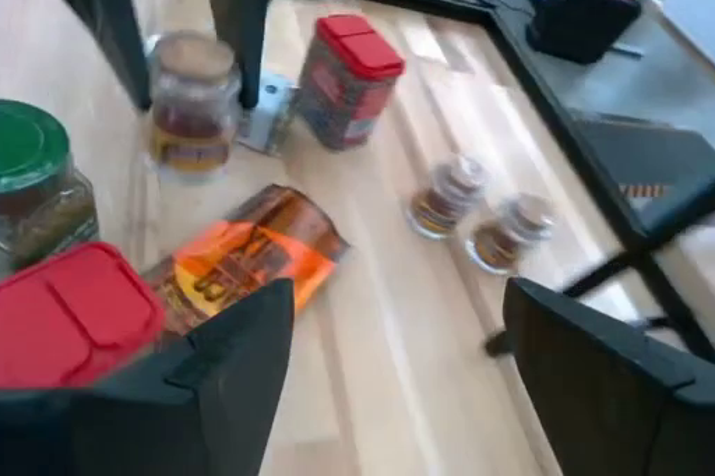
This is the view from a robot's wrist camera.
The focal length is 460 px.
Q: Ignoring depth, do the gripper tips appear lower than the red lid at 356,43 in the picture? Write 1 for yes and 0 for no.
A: 1.
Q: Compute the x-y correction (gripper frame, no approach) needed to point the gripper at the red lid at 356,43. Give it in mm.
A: The in-plane displacement from the gripper axis to the red lid at 356,43 amounts to 13 mm left and 60 mm up.
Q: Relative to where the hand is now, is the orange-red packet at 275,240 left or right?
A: Should be left.
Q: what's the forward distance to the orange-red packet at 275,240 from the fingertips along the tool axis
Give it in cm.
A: Approximately 15.5 cm.
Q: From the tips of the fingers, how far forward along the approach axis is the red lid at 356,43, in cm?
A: Around 24.8 cm forward.
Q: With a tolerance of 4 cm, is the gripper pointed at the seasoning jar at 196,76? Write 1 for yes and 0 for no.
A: 0
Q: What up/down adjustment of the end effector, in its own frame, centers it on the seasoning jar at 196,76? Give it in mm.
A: The gripper's vertical error to the seasoning jar at 196,76, expressed in its own frame, is 47 mm up.
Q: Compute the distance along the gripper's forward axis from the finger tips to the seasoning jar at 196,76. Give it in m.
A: 0.087 m along the approach axis.
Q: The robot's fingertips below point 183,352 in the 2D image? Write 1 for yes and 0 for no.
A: 0.
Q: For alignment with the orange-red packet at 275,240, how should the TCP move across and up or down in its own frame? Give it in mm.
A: It's 61 mm left and 51 mm down in the gripper's frame.
